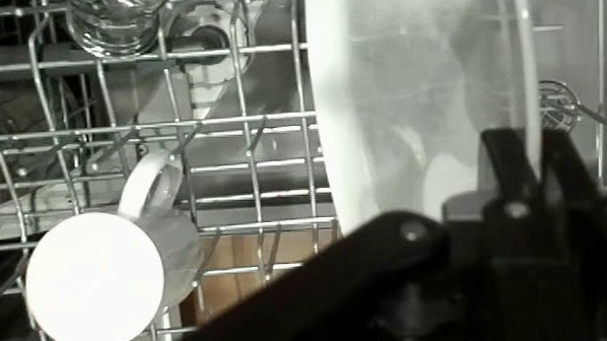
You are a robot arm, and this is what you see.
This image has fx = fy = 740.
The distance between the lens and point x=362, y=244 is 0.117 m.
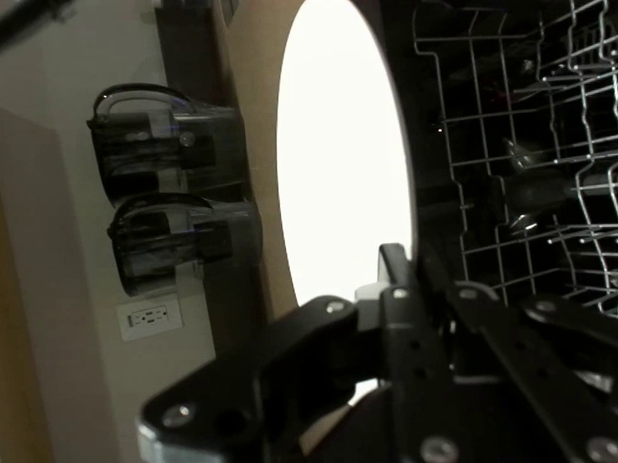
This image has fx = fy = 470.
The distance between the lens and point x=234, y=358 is 0.101 m.
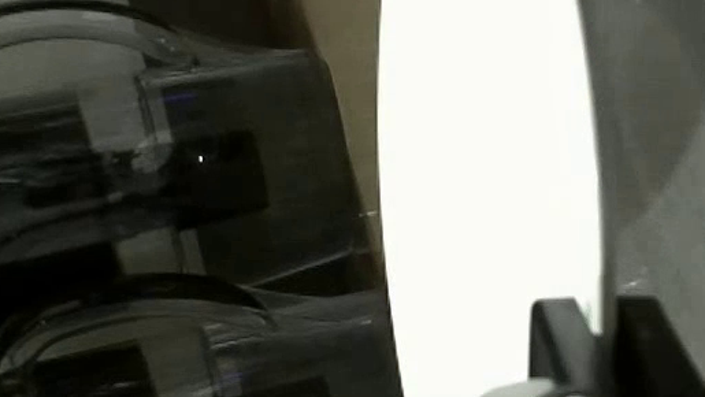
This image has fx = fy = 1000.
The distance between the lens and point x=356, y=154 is 0.673 m.
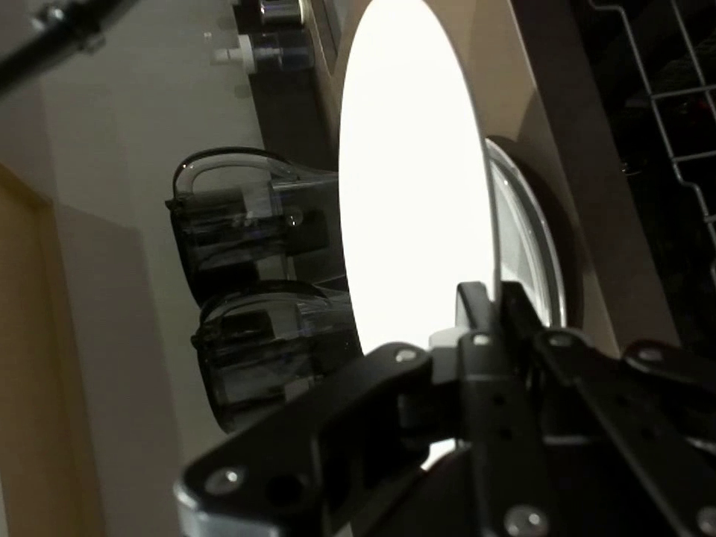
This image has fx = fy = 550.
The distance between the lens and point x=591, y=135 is 0.312 m.
